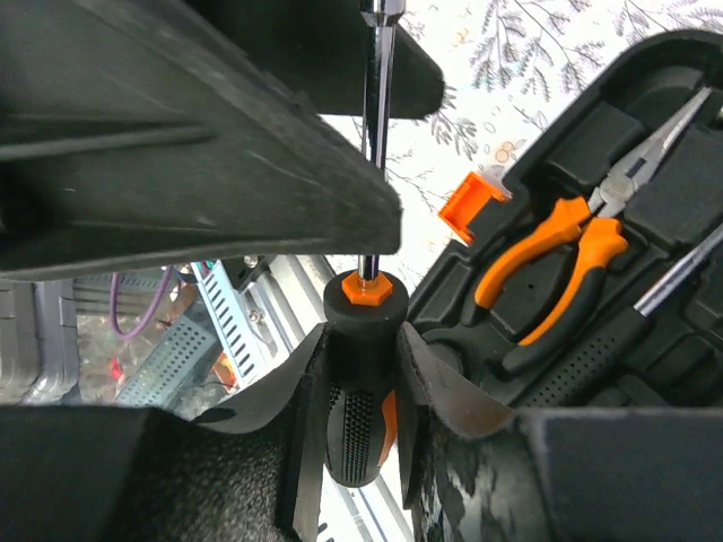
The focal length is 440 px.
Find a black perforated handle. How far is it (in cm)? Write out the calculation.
Position in the image: (589, 364)
Edge pixels: (572, 350), (600, 382)
Span in the image = sqrt((600 - 572)^2 + (382 - 350)^2) = 43 px
Actual span ≈ 2.0 cm
Depth = focal length * actual span / span in the image = 440 * 2.0 / 43 = 20.5 cm
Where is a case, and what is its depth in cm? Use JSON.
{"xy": [671, 367], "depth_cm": 20.7}
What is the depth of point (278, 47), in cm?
12.3
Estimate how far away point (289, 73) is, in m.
0.127
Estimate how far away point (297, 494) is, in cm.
7.6
